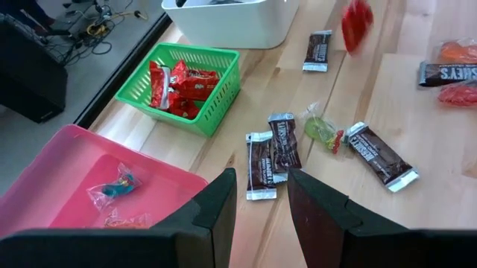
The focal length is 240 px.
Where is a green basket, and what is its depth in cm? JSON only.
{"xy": [206, 59], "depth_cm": 33.7}
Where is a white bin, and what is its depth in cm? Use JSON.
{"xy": [246, 25], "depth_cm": 34.1}
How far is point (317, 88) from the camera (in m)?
0.305
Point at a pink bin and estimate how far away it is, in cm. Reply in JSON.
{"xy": [45, 202], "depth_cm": 31.9}
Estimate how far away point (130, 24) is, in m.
2.511
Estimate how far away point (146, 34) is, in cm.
47.4
